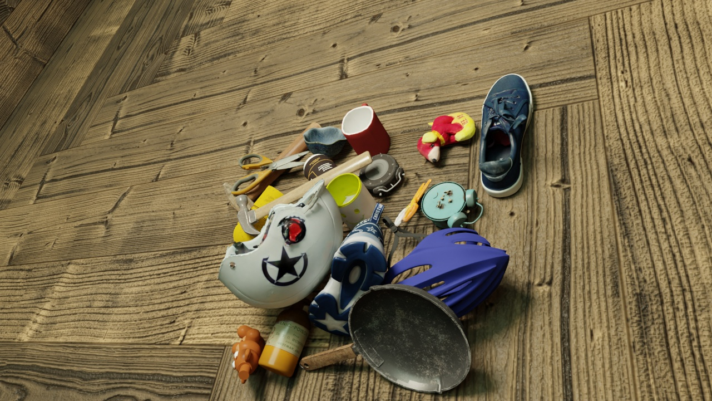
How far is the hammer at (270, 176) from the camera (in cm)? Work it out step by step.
Opposite edges: (226, 191), (320, 126)
Physical span across the line of sight ≈ 29.1 cm
Apparent span = sqrt((320 - 226)^2 + (191 - 126)^2) = 114 px
Focal length ≈ 510 px
Distance = focal length * physical span / apparent span = 510 * 29.1 / 114 = 130.2 cm
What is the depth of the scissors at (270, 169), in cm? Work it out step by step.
Opposite edges: (231, 191), (308, 151)
Physical span across the line of sight ≈ 21.6 cm
Apparent span = sqrt((308 - 231)^2 + (191 - 151)^2) = 87 px
Distance = focal length * physical span / apparent span = 510 * 21.6 / 87 = 126.6 cm
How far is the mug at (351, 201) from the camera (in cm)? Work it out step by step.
Opposite edges: (339, 175), (368, 219)
Physical span across the line of sight ≈ 10.8 cm
Apparent span = sqrt((368 - 339)^2 + (219 - 175)^2) = 53 px
Distance = focal length * physical span / apparent span = 510 * 10.8 / 53 = 103.9 cm
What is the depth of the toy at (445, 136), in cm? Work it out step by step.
Opposite edges: (419, 152), (470, 116)
Physical span across the line of sight ≈ 13.2 cm
Apparent span = sqrt((470 - 419)^2 + (152 - 116)^2) = 62 px
Distance = focal length * physical span / apparent span = 510 * 13.2 / 62 = 108.6 cm
